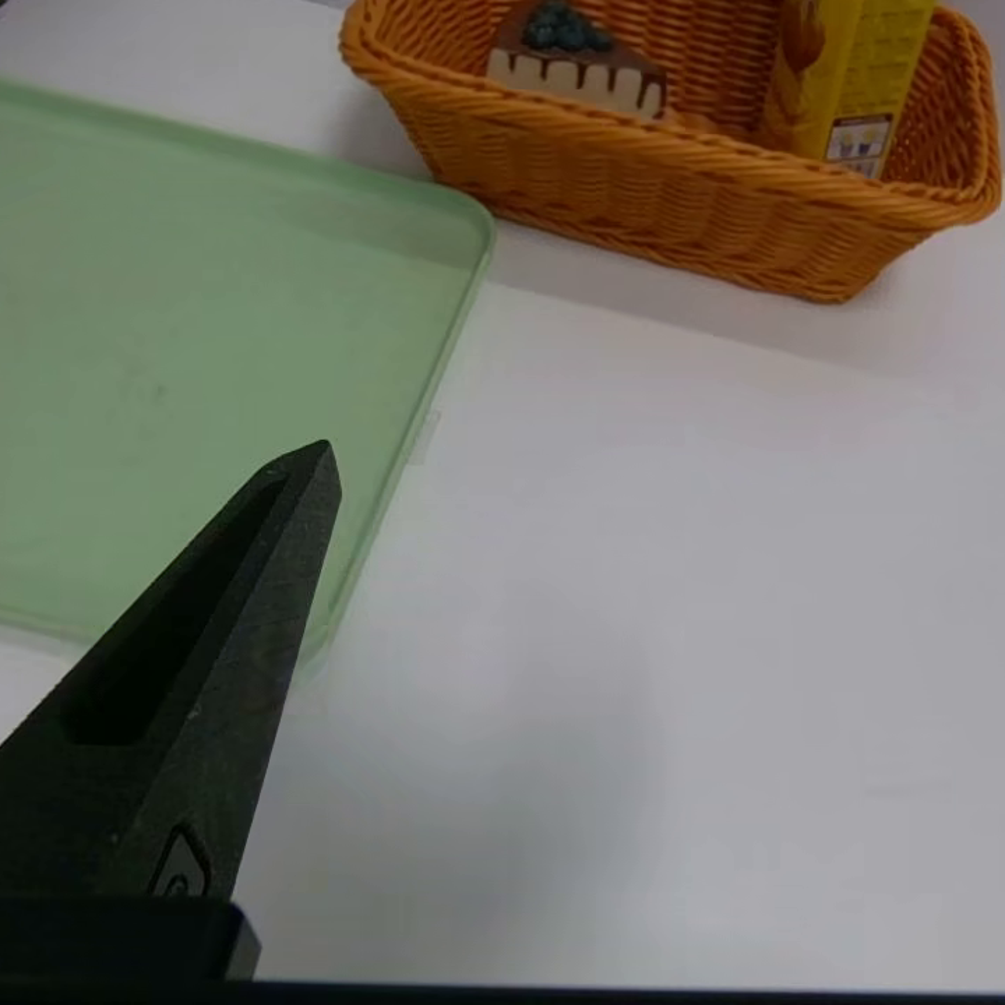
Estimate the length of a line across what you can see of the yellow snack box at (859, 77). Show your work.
True size: about 6.5 cm
Endpoints: (778, 54), (908, 91)
Size in pixels = sqrt((908 - 778)^2 + (91 - 54)^2) = 135 px
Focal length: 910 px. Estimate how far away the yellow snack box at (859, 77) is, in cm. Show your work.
Distance from the camera = focal length * true size / size in pixels = 910 * 6.5 / 135 = 43.8 cm
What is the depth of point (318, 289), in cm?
41.0
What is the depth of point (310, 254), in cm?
42.3
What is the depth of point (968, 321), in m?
0.470
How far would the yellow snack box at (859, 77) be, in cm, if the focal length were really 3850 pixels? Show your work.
Distance from the camera = focal length * true size / size in pixels = 3850 * 6.5 / 135 = 185.4 cm
